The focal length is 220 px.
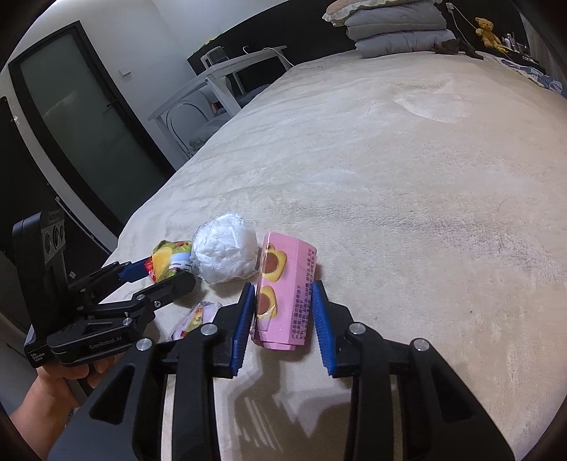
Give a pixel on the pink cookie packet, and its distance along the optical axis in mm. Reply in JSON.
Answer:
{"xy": [287, 291], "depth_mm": 111}

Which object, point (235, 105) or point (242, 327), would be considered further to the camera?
point (235, 105)

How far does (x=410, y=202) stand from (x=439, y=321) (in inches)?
3.46

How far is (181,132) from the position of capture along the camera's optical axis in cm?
125.3

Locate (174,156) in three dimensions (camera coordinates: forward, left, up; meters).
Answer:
(1.503, 0.843, 0.623)

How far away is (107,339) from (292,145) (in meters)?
0.288

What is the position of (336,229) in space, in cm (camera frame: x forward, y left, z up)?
(15.8, -4.2, 0.4)

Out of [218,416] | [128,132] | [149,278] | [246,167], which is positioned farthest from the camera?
[128,132]

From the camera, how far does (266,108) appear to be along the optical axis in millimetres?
528

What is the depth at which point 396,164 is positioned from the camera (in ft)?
0.554

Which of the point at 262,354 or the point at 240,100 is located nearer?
the point at 262,354

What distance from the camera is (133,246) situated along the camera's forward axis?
30.5 cm

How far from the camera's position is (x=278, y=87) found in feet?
2.578

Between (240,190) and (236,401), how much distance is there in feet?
0.672

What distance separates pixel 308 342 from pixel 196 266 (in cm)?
9.6

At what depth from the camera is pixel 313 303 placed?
112 mm

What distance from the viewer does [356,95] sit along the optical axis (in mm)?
336

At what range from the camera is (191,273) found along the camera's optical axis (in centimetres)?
16.3
